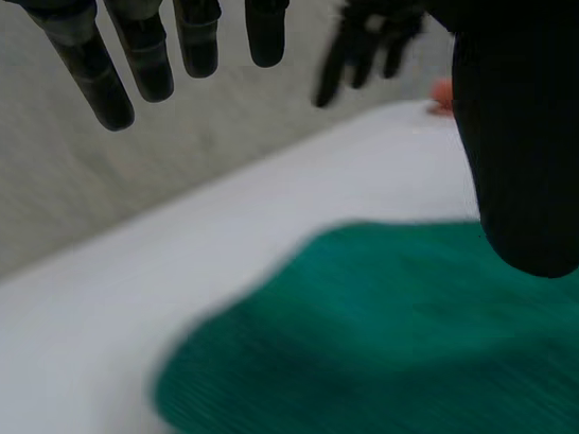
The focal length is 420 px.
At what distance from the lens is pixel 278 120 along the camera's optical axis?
30.93 inches

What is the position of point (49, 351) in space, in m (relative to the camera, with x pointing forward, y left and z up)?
(0.325, 0.193, -0.108)

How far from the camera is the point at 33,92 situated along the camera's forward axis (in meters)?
0.545

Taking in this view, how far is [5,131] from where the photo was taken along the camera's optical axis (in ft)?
1.746

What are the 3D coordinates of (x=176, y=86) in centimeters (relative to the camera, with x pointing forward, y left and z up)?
(66.0, 18.0, 20.8)

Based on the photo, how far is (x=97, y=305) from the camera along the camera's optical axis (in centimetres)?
38.0

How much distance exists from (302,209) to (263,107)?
1.204ft

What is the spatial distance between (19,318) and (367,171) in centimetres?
41.4

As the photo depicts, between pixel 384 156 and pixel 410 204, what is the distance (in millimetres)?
177

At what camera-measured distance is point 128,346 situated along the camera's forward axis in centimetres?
30.0

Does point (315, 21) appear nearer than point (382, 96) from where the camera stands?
Yes

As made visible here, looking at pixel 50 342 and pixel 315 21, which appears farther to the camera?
pixel 315 21

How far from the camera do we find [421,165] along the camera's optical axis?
0.479 metres

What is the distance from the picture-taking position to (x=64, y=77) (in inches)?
22.24

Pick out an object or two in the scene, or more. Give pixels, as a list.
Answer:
- towel (414,356)

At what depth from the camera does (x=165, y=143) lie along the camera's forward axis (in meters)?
0.662

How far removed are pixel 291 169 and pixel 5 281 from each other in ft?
1.398

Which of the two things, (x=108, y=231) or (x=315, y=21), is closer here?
(x=108, y=231)
